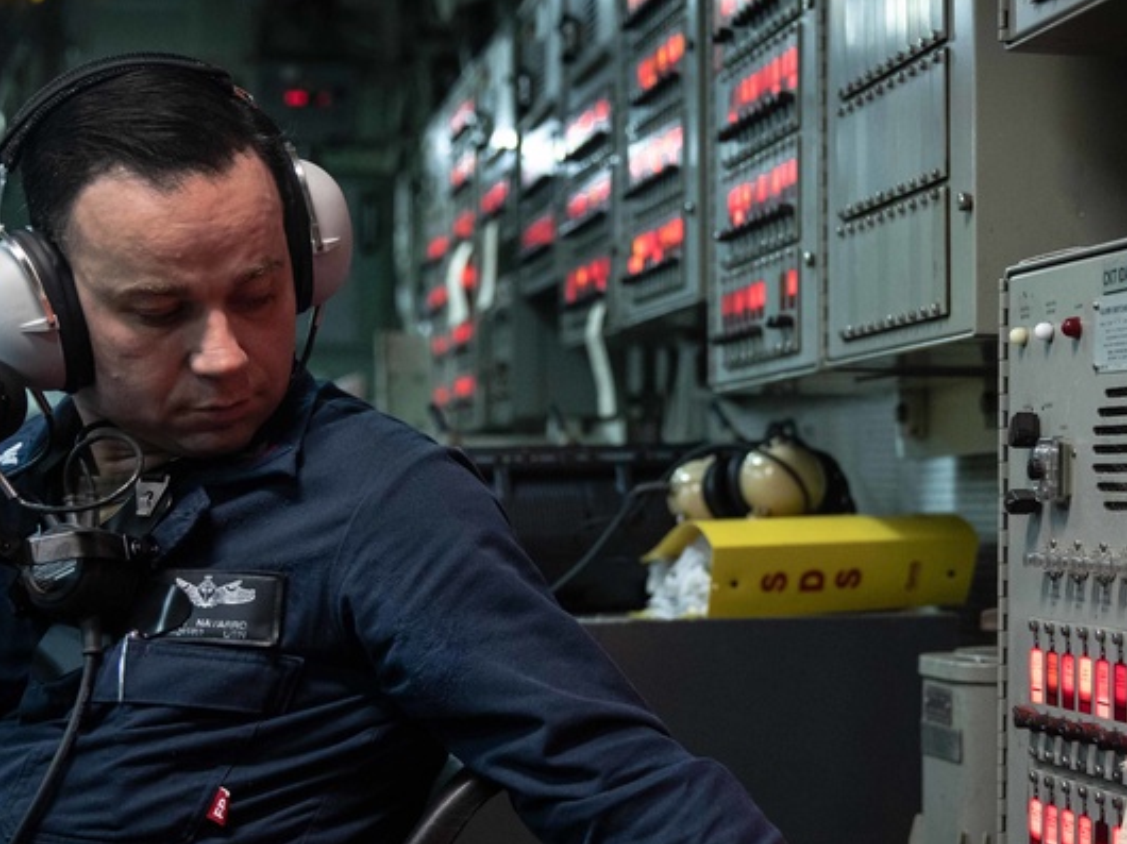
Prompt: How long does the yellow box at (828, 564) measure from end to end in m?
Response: 0.28

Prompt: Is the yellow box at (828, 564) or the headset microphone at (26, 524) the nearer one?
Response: headset microphone

